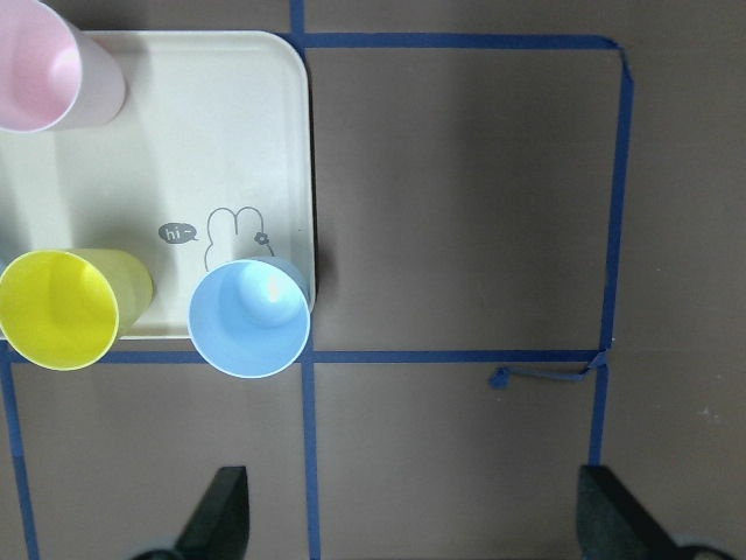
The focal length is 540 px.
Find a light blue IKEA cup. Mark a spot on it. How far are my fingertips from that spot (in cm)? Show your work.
Where the fingertips would meet: at (417, 475), depth: about 16.0 cm
Light blue IKEA cup: at (250, 315), depth: about 39.5 cm
Forward = object depth - fingertip depth = 39.5 - 16.0 = 23.5 cm
Right of the fingertips: about -10.6 cm
Down from the fingertips: about -3.2 cm
Straight-line distance = sqrt(forward^2 + right^2 + down^2) = sqrt(23.5^2 + (-10.6)^2 + (-3.2)^2) = 26.0 cm
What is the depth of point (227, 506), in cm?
12.6
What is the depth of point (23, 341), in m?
0.34
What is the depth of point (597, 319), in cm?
42.2
